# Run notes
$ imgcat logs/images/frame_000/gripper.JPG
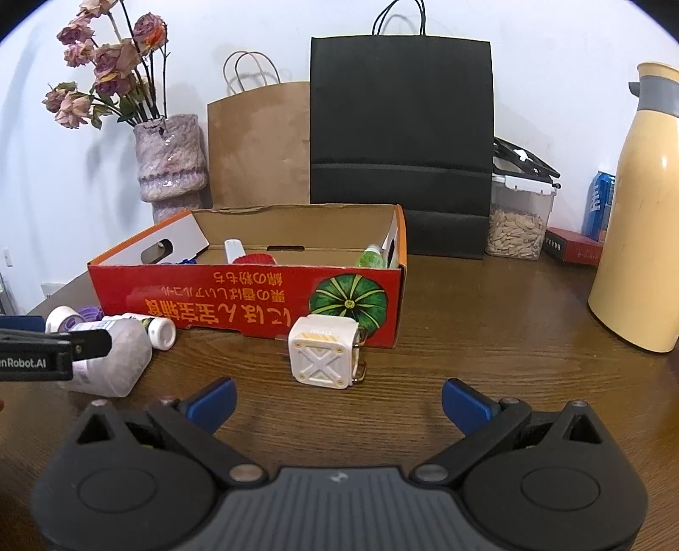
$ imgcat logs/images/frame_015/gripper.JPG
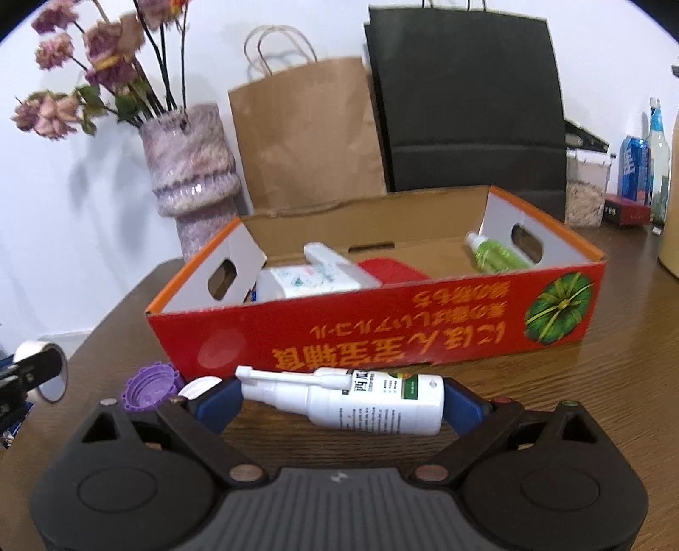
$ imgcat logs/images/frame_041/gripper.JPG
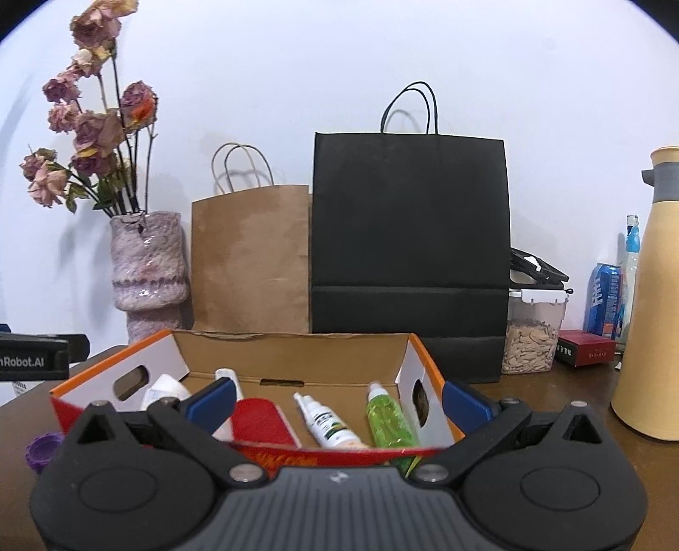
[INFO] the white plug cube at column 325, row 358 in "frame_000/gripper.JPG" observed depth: 20.5 cm
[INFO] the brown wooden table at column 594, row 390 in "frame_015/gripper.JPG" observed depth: 15.9 cm
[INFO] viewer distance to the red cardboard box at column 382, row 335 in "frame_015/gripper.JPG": 19.5 cm
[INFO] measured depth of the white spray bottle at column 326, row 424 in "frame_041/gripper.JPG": 25.9 cm
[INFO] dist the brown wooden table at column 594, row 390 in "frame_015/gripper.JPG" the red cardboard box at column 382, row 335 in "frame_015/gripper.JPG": 15.8 cm
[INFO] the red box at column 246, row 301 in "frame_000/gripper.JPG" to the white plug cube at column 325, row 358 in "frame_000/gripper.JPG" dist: 9.0 cm
